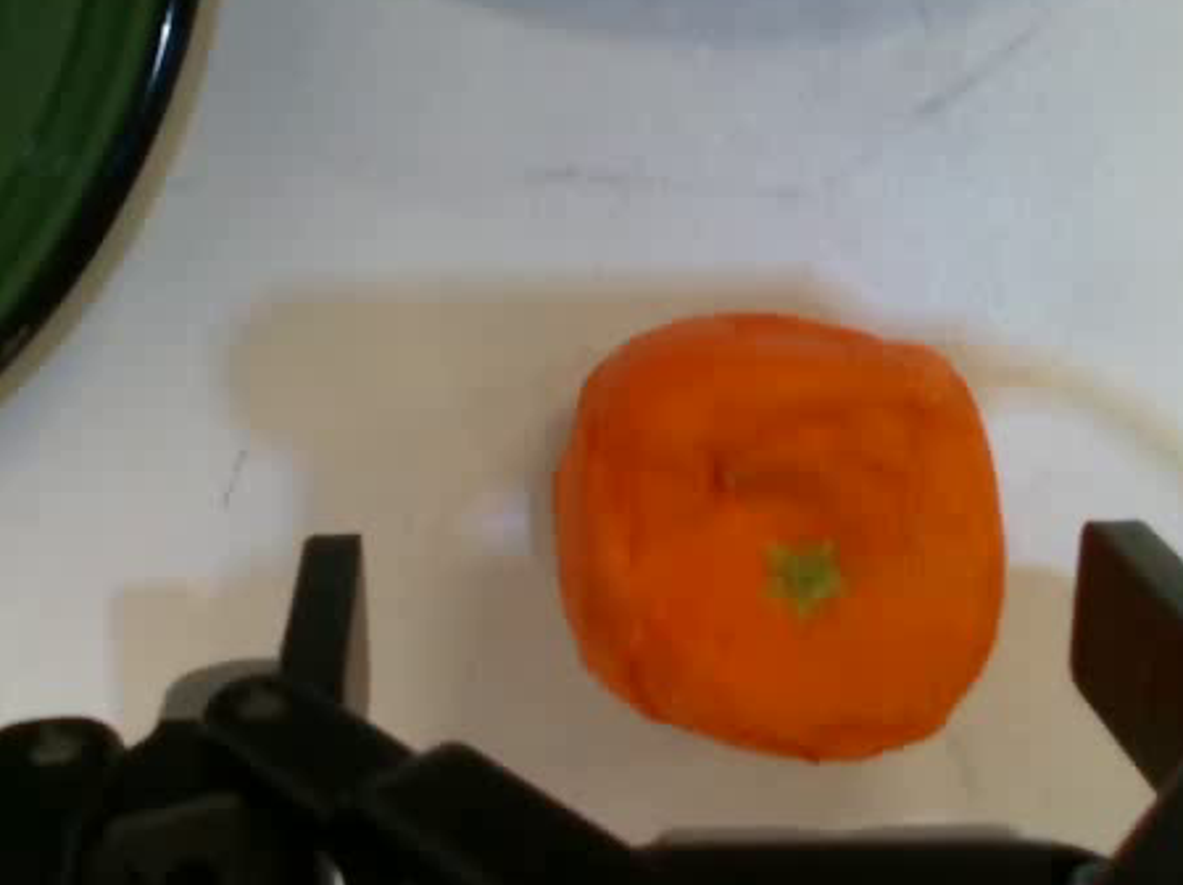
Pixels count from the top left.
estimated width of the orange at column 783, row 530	0.057 metres
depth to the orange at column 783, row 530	0.199 metres
